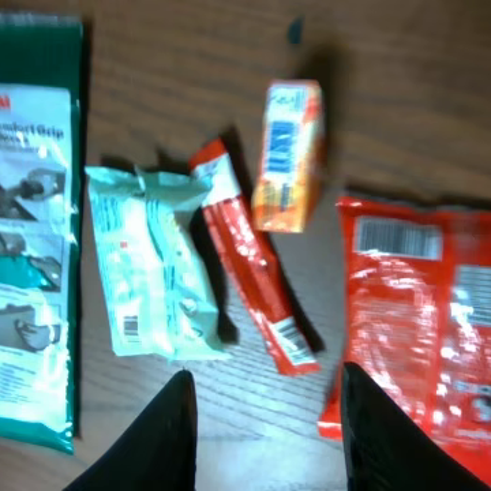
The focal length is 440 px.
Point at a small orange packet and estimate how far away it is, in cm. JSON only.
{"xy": [291, 164], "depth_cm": 21.7}
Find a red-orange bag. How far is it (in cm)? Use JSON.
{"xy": [439, 261], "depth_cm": 23.1}
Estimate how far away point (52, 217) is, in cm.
29.5
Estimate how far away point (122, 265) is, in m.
0.278
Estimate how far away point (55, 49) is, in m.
0.272
